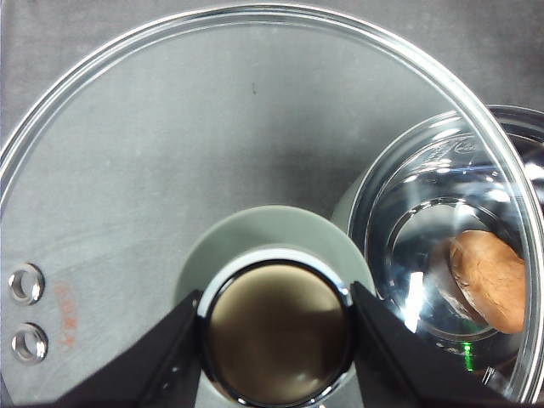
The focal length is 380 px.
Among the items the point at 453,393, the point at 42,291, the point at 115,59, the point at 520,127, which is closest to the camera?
the point at 453,393

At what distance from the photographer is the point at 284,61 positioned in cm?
48.5

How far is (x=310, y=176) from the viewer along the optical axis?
44.7cm

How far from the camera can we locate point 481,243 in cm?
32.8

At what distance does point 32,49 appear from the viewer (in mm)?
497

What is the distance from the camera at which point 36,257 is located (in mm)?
428

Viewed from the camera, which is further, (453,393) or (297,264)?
(297,264)

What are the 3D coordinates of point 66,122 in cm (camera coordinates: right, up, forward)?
(-26.2, 9.8, 47.0)

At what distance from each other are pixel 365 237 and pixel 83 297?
311 millimetres

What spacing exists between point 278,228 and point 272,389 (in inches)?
1.81

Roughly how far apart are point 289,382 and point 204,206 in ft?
1.159

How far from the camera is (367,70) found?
47.9 centimetres

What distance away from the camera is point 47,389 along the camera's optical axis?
393 millimetres

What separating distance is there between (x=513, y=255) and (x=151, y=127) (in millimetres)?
400

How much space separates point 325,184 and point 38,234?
327 mm

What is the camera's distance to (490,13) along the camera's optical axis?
49.7 centimetres

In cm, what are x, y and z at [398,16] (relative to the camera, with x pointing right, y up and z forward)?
(14.8, 24.0, 49.8)

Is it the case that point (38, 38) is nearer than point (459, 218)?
No

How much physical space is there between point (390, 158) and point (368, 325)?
0.218 metres

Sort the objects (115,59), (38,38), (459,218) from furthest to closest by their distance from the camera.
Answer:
(38,38) → (459,218) → (115,59)

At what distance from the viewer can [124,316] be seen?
1.350ft

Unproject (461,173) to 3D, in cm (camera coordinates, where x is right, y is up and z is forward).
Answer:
(16.5, 2.7, 36.0)

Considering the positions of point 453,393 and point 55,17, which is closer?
point 453,393
